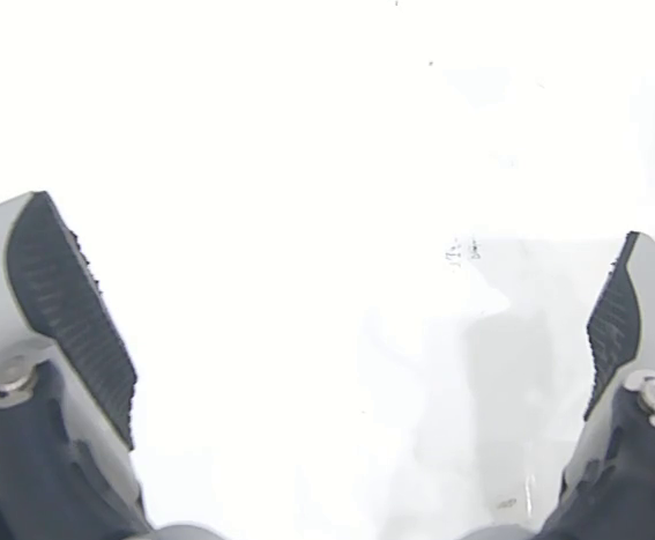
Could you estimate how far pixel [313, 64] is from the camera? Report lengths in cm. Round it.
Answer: 41 cm
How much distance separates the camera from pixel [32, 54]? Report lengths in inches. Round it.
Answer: 16 in
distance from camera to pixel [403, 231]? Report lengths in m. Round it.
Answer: 0.38 m
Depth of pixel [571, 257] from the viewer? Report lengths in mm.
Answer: 371 mm
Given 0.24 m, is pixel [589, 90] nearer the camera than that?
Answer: no
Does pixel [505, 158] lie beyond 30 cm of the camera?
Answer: yes
